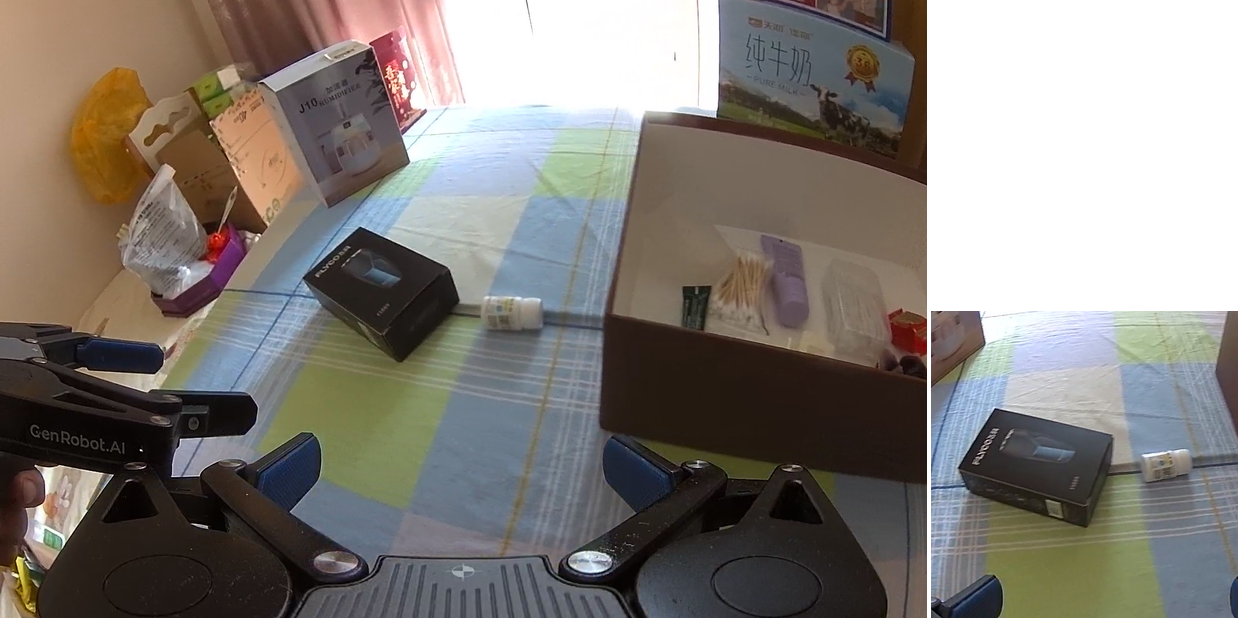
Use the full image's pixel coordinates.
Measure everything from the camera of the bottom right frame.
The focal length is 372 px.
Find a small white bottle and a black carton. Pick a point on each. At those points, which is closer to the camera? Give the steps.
Small white bottle: pixel (1166, 466), depth ~ 35.1 cm
Black carton: pixel (1036, 467), depth ~ 31.5 cm
Comparison: 31.5 < 35.1
Answer: black carton
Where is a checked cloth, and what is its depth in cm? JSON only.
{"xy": [1075, 581], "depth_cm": 30.2}
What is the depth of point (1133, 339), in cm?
50.5
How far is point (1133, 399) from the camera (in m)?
0.43
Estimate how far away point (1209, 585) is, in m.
0.30
